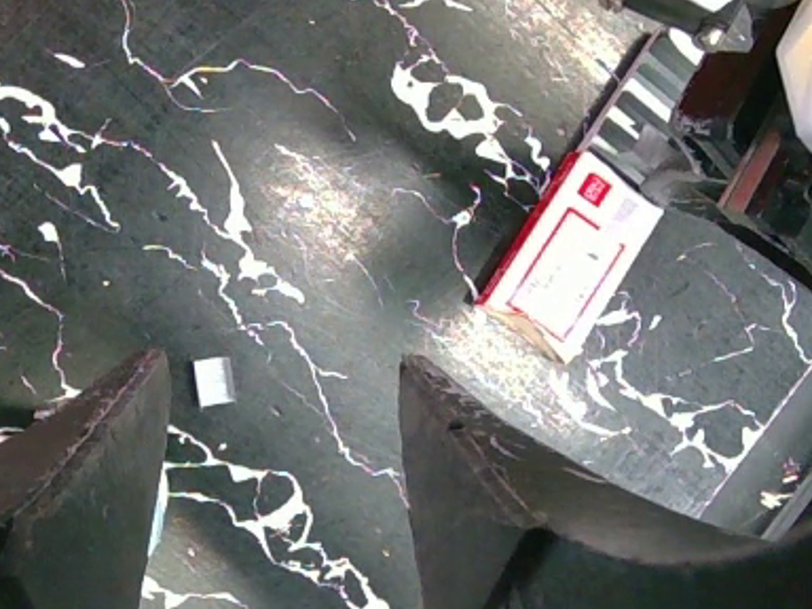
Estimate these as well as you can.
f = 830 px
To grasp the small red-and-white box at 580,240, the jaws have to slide right.
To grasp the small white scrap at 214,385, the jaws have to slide left.
